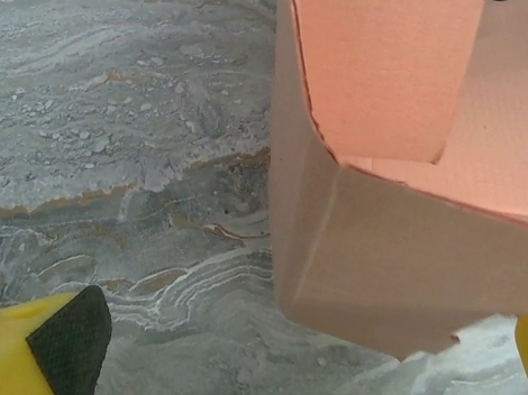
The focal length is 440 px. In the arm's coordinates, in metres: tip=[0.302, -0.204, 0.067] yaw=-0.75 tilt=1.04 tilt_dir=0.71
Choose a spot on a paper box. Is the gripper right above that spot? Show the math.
Paper box: pixel (510, 226)
Going straight down, the gripper lands at: (279, 357)
Gap right in the picture: about 0.021 m
Gap up in the picture: about 0.003 m
Picture right, in the arm's axes = (cos(yaw), sin(yaw)) = (cos(-0.75), sin(-0.75)) = (0.732, -0.682)
Picture up, in the arm's axes = (-sin(yaw), cos(yaw)) = (0.682, 0.732)
Move = gap right * picture right + gap up * picture up = 0.021 * (0.732, -0.682) + 0.003 * (0.682, 0.732) = (0.017, -0.012) m
Goal = tip + move = (0.302, -0.204) + (0.017, -0.012) = (0.319, -0.216) m
Distance to move = sqrt(0.017^2 + (-0.012)^2) = 0.021 m
Lined up (within 0.02 m)? 0.021 >= 0.02, so no
